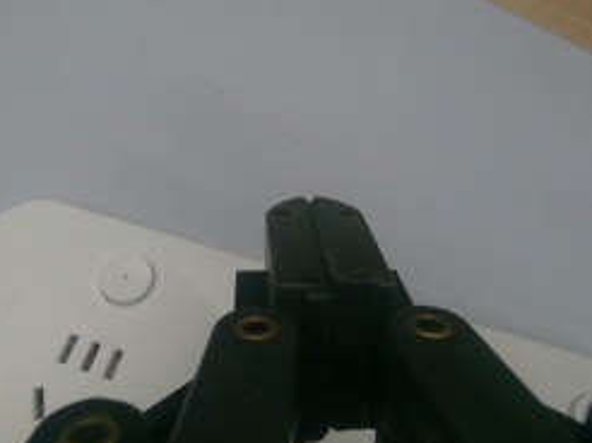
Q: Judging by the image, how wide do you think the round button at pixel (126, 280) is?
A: About 1.4 centimetres
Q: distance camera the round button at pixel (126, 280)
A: About 14.1 centimetres
